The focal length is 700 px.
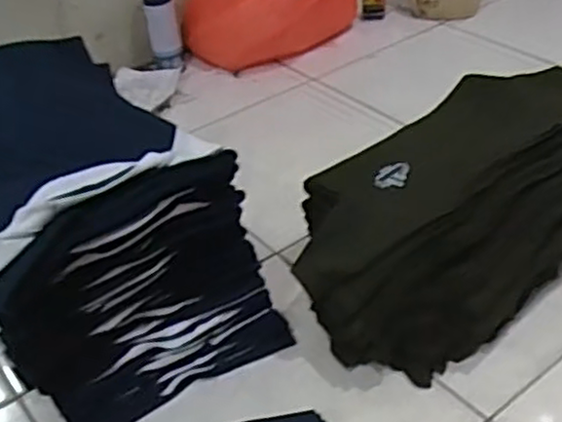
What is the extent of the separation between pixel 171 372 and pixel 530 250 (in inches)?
19.00

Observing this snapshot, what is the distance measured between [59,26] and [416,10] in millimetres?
867

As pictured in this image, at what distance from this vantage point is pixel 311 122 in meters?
1.31

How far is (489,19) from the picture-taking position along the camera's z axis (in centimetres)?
185.4

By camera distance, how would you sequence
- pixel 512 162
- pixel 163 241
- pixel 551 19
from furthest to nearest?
pixel 551 19 > pixel 512 162 > pixel 163 241

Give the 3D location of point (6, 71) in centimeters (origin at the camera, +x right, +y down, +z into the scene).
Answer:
(-32.2, -16.3, 83.8)

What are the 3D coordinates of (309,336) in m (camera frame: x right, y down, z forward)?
(0.038, 0.166, 0.925)

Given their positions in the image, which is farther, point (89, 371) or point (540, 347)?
point (540, 347)

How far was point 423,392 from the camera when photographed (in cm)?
83.4

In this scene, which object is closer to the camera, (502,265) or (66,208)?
(66,208)

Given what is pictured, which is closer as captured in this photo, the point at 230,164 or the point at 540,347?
the point at 230,164

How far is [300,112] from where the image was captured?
1.31 meters

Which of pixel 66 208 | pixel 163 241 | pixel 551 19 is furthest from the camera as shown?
pixel 551 19

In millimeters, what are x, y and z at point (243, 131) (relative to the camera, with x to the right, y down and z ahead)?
(-67, -141, 1248)

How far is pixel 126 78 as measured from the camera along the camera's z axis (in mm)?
1612

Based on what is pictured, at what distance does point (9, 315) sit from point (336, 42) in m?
1.29

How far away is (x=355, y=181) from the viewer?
0.95 m

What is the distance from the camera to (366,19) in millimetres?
1859

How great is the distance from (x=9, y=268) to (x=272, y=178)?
66.1 centimetres

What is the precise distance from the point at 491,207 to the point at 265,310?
1.025 feet

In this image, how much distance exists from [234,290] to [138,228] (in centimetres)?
18.2

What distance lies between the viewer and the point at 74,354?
75.7cm

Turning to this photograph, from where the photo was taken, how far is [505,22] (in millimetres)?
1860
